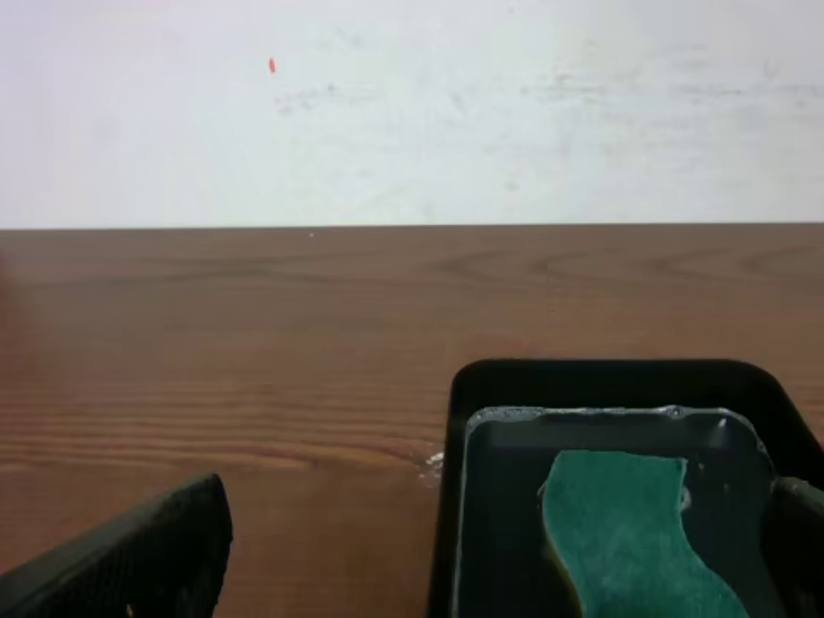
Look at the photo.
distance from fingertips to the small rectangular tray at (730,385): 28 centimetres
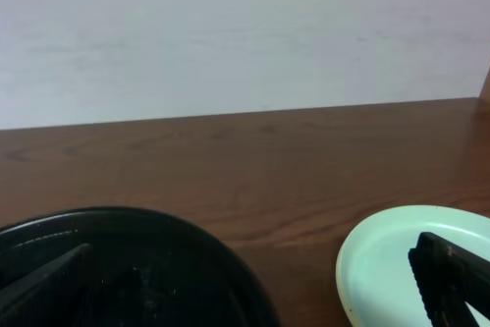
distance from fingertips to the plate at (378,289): 23 centimetres
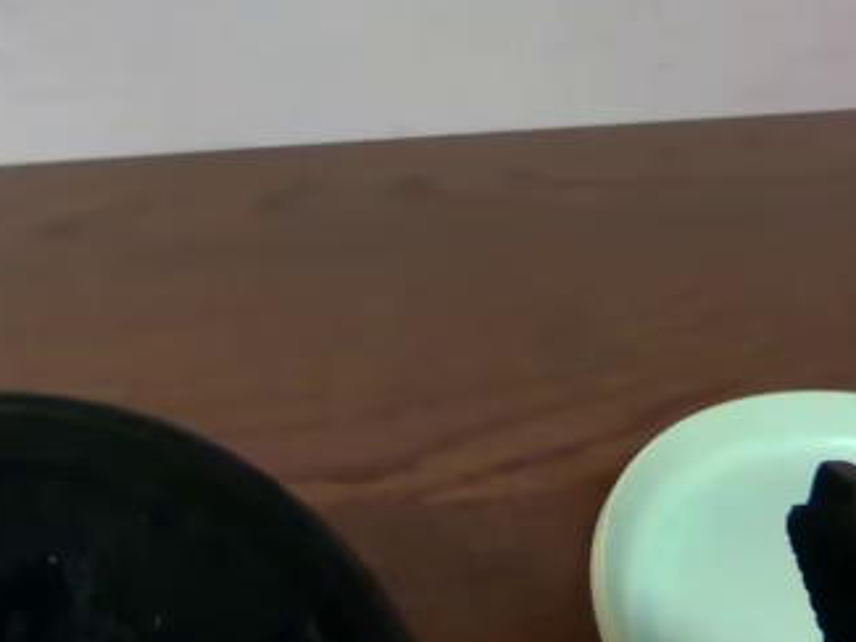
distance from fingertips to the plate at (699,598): 23 centimetres
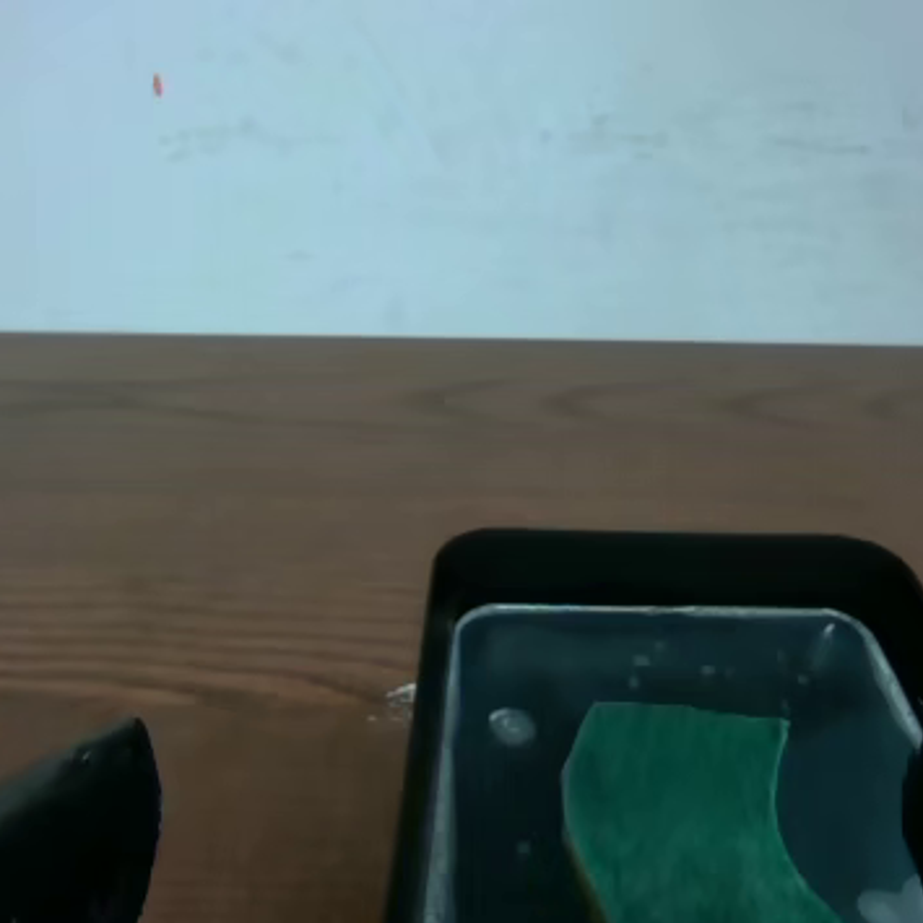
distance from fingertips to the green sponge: 18 centimetres
